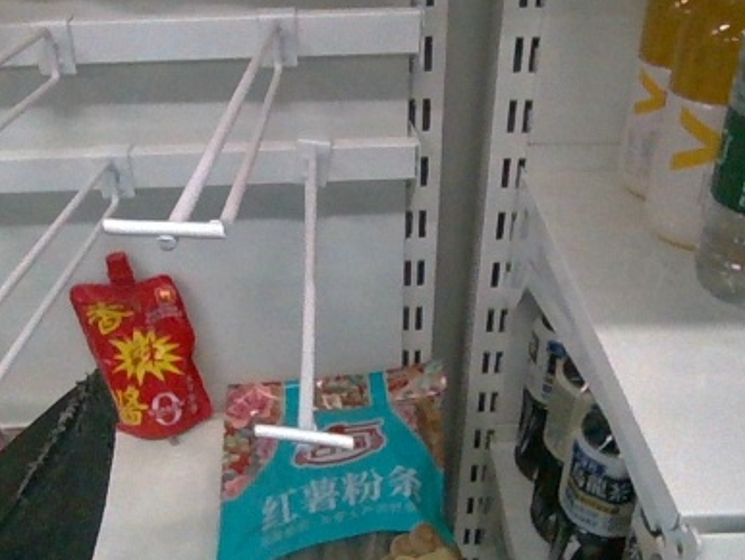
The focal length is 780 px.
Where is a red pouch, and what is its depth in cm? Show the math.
Location: (137, 329)
Opposite edges: (98, 361), (192, 326)
Apparent size = √((192 - 98)² + (361 - 326)²) = 100 px
Actual size ≈ 8.8 cm
Depth = focal length · actual size / apparent size = 780 · 8.8 / 100 = 68.6 cm
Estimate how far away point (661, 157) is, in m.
0.509
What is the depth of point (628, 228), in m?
0.542
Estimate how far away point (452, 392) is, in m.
0.785
